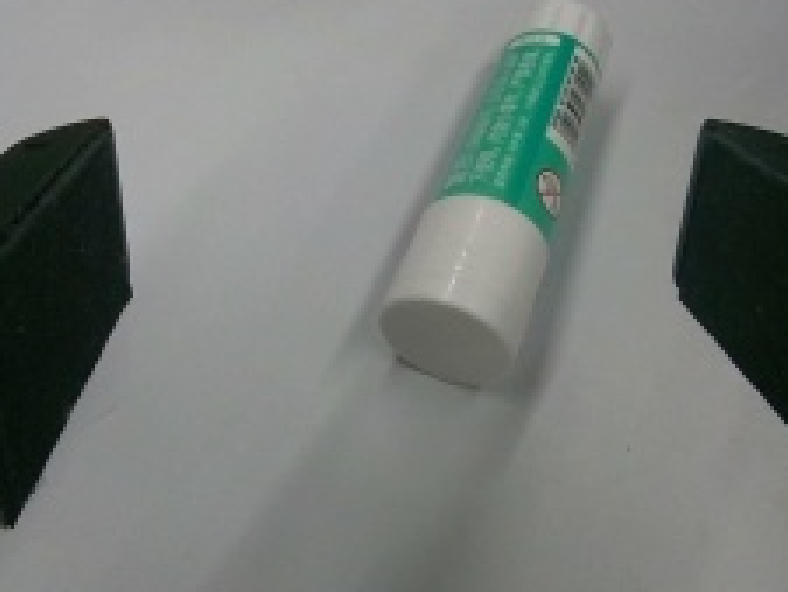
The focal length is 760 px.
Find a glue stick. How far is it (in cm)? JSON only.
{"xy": [467, 281], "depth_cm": 13.2}
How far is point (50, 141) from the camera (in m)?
0.097
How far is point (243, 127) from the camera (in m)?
0.191
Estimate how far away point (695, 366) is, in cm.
14.7
